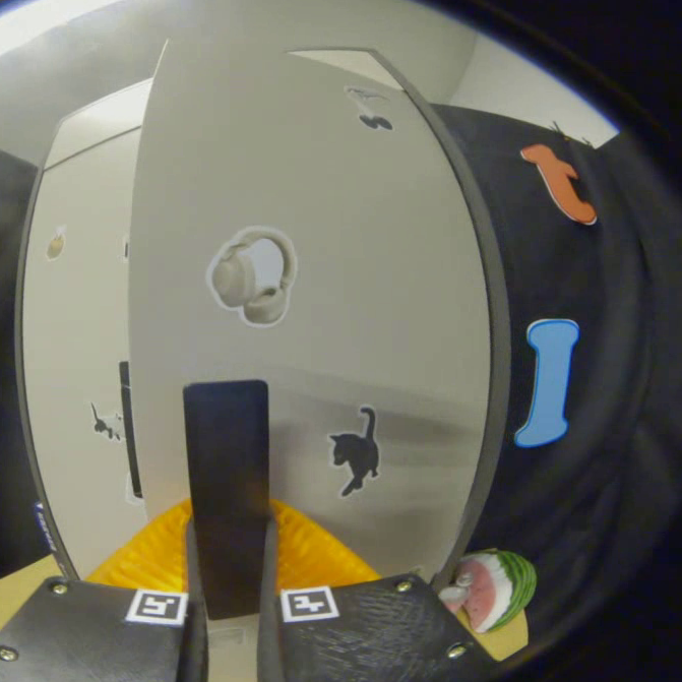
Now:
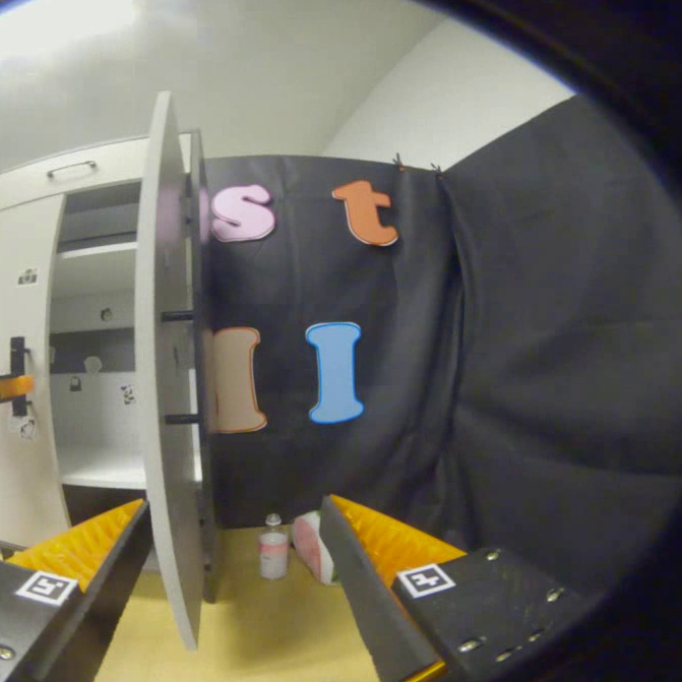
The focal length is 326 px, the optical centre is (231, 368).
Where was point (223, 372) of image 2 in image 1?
hidden
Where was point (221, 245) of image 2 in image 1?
hidden
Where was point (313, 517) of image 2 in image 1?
[486, 558]
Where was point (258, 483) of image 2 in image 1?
hidden
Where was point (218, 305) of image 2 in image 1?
hidden
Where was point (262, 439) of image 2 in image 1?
hidden
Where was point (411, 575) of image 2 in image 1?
on the gripper
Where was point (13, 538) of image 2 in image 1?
hidden
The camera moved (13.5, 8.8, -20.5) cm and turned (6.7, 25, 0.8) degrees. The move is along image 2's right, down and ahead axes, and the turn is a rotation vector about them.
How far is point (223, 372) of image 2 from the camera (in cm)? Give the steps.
Same point in image 1: hidden, so can't triangulate
Estimated depth ≈ 91.6 cm
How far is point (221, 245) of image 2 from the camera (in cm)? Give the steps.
Same point in image 1: hidden, so can't triangulate
Estimated depth ≈ 92.7 cm
